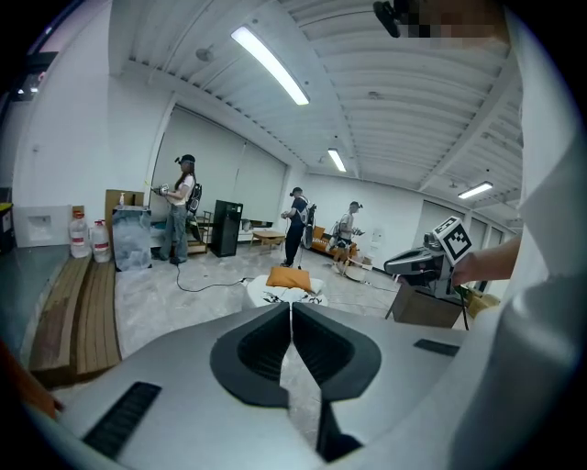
Query: What is the direct line distance between the point at 393,298 and the point at 297,284? (Unit: meters)
Result: 2.23m
Query: Does the camera see the point at 393,298 at a greater distance than the point at 297,284?
Result: Yes
Query: What distance separates the point at 353,298 from the camera? (Unit: meters)
Result: 2.13m
